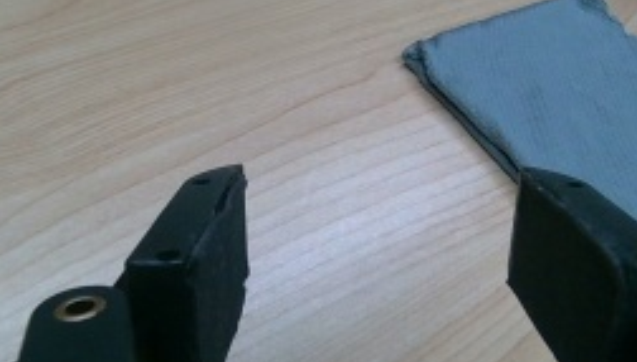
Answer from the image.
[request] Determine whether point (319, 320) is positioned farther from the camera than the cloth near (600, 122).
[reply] No.
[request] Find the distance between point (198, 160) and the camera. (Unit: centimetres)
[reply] 19.1 centimetres.
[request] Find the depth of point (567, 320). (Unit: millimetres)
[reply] 80 millimetres.
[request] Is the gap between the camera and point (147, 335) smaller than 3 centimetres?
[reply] No.
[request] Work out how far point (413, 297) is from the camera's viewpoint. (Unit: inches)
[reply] 6.7 inches.
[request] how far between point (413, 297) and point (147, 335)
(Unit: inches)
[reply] 4.5 inches.
